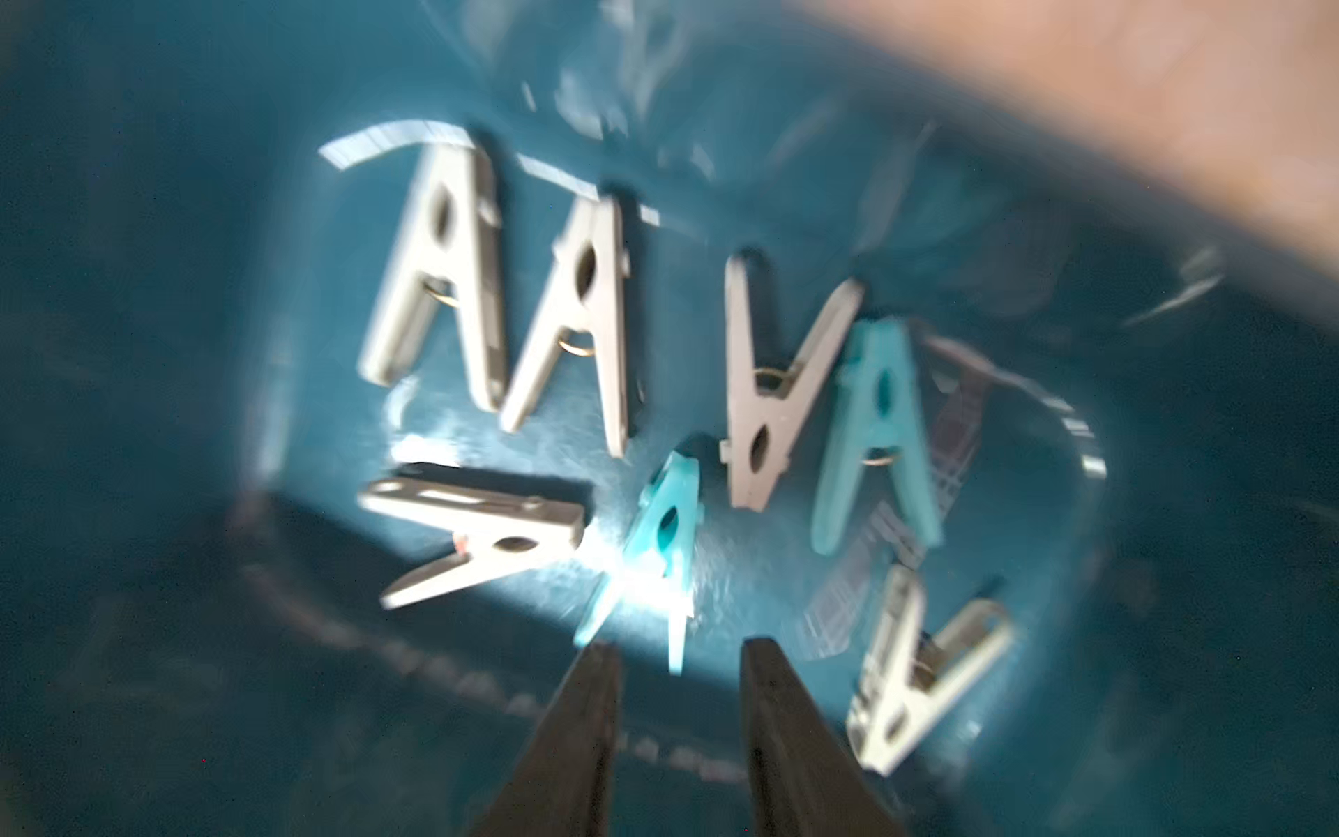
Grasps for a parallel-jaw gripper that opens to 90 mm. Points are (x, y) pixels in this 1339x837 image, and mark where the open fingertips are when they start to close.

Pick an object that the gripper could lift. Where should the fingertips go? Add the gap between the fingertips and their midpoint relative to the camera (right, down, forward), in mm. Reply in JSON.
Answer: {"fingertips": [[470, 441], [490, 619]], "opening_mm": 49, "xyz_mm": [-51, 30, 126]}

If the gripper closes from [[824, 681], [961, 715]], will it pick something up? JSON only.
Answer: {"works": true}

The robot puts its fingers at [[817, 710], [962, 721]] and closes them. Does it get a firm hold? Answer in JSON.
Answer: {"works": true}

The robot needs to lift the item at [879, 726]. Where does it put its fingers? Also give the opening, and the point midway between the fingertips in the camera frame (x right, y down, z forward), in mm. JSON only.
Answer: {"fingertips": [[846, 656], [964, 695]], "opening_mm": 38, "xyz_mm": [69, 71, 136]}

